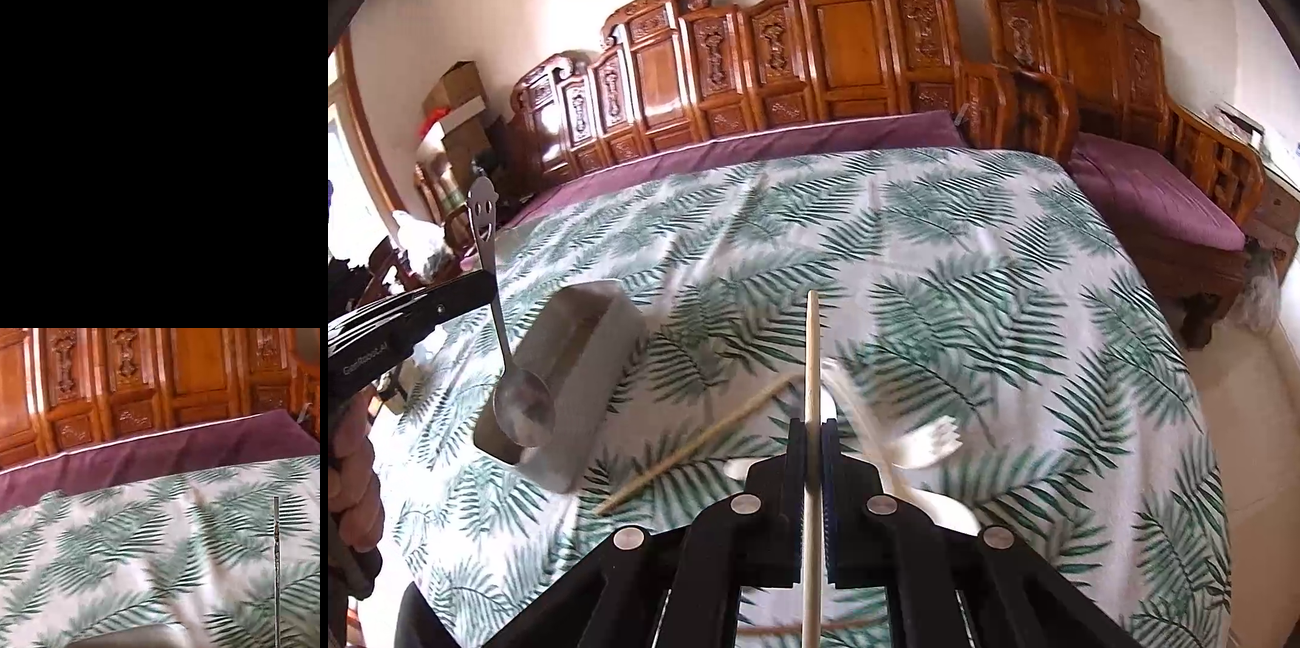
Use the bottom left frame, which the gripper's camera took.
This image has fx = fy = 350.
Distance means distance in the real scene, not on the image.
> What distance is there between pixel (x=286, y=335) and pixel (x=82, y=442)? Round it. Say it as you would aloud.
Eighty centimetres
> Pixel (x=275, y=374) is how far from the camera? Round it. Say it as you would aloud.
One hundred seventeen centimetres
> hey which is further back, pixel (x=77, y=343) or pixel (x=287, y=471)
Pixel (x=77, y=343)
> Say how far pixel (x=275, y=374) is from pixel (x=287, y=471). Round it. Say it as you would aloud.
Seventy-two centimetres
